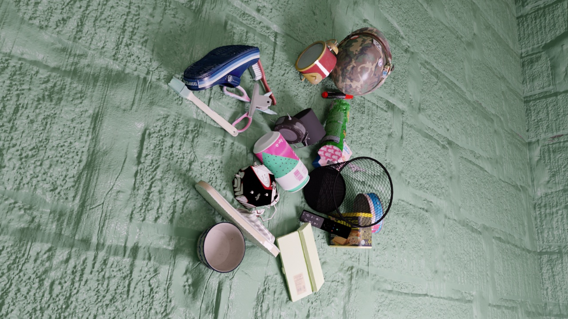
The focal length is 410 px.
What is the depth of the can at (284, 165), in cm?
111.7
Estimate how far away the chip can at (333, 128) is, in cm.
127.9
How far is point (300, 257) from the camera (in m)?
1.10
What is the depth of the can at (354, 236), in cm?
122.5
